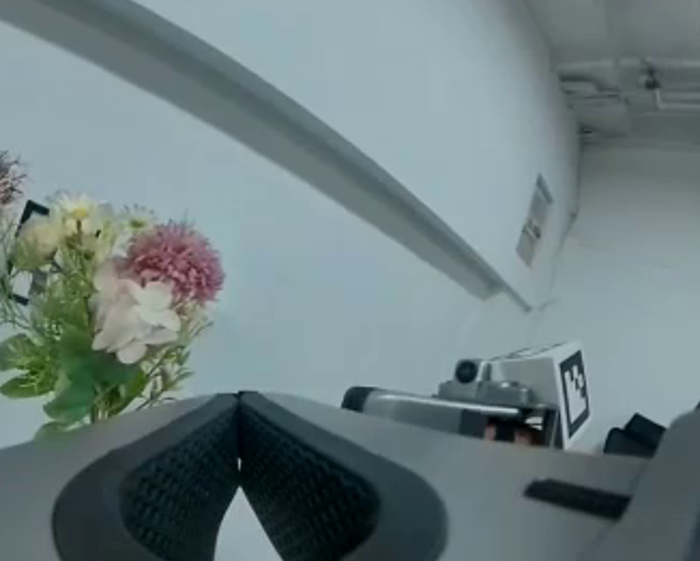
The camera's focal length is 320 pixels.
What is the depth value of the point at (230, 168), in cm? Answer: 92.3 cm.
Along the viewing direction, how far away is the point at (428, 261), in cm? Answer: 171.3 cm.
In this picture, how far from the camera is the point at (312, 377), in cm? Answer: 143.6 cm.
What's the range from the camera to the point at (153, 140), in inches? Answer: 29.2 in.
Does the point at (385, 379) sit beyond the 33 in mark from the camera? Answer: Yes.
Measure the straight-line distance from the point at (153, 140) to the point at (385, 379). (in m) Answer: 1.595 m.
